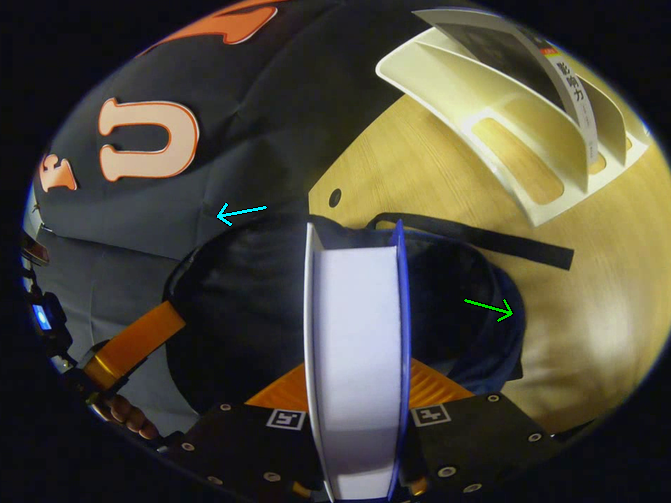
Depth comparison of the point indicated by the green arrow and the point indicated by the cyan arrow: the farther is the point indicated by the cyan arrow.
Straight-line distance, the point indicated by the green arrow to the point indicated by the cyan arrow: 0.736 m.
